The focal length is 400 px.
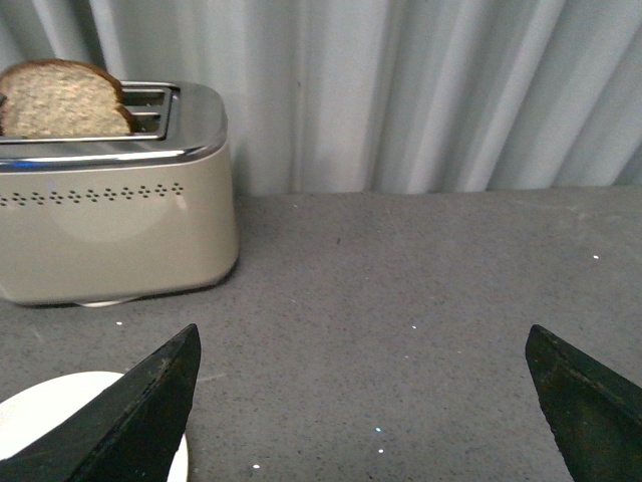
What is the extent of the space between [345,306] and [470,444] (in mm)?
180

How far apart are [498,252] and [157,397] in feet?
1.78

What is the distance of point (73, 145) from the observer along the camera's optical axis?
1.032ft

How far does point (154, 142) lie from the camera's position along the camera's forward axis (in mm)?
330

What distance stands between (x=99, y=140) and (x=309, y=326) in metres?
0.26

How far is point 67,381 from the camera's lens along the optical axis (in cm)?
34.0

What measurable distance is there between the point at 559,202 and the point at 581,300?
0.23 metres

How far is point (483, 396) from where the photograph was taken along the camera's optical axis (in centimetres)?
38.1

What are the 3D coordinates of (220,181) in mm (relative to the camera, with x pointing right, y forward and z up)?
(-94, 371, 60)

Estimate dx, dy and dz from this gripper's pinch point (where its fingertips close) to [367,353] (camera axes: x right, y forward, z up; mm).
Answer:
(39, 306, -87)

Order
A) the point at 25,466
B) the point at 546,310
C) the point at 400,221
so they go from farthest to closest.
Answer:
the point at 400,221 → the point at 546,310 → the point at 25,466

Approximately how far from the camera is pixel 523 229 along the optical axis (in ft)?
1.94

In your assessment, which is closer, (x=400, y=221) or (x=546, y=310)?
(x=546, y=310)

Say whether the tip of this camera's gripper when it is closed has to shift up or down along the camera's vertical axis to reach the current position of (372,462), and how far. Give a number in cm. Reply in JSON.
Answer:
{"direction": "down", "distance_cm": 15.7}

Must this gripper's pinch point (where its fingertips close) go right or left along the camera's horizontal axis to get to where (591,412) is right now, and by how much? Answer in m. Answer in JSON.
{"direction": "right", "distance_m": 0.045}

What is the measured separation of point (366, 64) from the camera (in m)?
0.49

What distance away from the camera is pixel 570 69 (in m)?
0.55

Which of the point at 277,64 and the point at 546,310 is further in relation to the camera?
the point at 277,64

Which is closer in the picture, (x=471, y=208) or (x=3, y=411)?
(x=3, y=411)

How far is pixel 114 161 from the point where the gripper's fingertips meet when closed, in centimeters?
28.8

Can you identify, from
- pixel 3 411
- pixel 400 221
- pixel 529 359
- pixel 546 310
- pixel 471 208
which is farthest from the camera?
pixel 471 208

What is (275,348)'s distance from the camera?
0.40 m

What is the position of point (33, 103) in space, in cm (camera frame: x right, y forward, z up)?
(-23.7, 32.5, 11.7)

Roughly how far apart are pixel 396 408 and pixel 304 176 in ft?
1.26

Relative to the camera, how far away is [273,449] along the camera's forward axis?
33.0 cm

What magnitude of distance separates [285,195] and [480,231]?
29.3 cm

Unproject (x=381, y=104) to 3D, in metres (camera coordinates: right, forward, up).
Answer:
(0.082, 0.546, 0.193)
